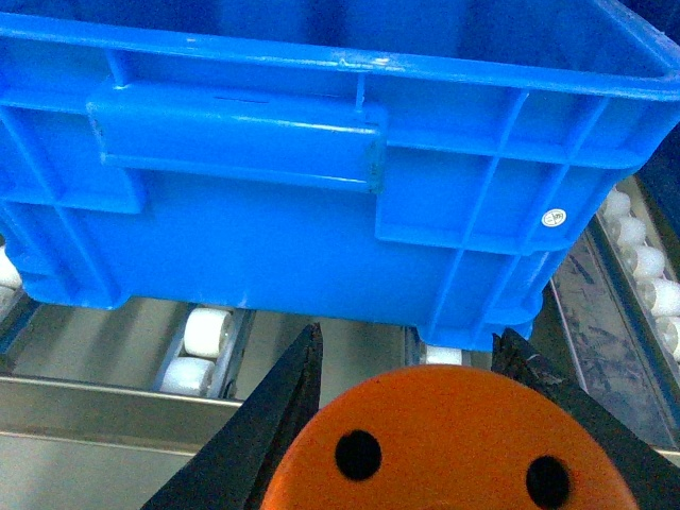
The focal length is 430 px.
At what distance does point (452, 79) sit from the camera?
0.422ft

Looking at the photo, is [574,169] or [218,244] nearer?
[574,169]

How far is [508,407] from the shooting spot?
0.203 feet

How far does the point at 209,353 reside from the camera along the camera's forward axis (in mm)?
253

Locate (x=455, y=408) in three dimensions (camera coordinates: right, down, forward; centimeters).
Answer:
(1.6, 2.1, 6.1)

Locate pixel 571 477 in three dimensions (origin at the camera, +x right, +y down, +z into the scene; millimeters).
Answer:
(35, 33, 65)

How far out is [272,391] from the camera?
0.077 m

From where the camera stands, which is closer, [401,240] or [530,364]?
[530,364]

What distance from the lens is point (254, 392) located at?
0.258ft

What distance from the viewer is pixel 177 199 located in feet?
0.598

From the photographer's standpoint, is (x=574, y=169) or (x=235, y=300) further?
(x=235, y=300)

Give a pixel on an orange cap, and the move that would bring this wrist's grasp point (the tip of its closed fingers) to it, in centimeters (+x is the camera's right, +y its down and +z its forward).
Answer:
(446,451), offset (0.5, 0.3, -4.3)

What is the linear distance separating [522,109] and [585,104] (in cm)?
2.1

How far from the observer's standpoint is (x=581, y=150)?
155mm

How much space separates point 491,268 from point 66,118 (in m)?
0.188

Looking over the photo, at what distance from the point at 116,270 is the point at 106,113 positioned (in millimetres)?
113

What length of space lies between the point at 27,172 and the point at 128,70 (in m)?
0.078

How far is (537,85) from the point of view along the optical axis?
0.433ft
